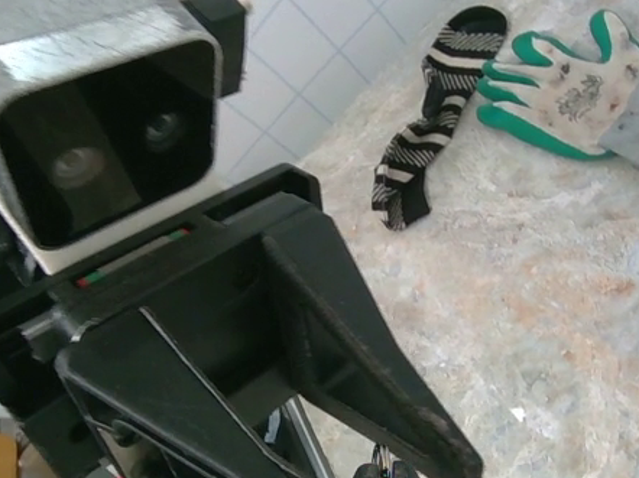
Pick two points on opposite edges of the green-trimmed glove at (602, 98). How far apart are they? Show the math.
Real size: about 11.1 cm
Edges: (577, 157), (630, 35)
Size in pixels = sqrt((630 - 577)^2 + (157 - 35)^2) = 133 px
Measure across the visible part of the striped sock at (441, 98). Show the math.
Real size: about 25.0 cm
Edges: (387, 226), (482, 6)
Size in pixels = sqrt((482 - 387)^2 + (226 - 6)^2) = 240 px
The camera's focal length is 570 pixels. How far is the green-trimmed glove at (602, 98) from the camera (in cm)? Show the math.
Depth = focal length * real size / size in pixels = 570 * 11.1 / 133 = 47.6 cm
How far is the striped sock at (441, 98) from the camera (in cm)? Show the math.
Depth = focal length * real size / size in pixels = 570 * 25.0 / 240 = 59.4 cm
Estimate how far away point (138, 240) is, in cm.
14.7
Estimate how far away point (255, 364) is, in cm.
17.3
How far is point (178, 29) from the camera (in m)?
0.098
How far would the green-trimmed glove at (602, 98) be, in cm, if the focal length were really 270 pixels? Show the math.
Depth = focal length * real size / size in pixels = 270 * 11.1 / 133 = 22.5 cm
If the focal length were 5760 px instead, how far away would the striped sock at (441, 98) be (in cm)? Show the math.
Depth = focal length * real size / size in pixels = 5760 * 25.0 / 240 = 600.0 cm
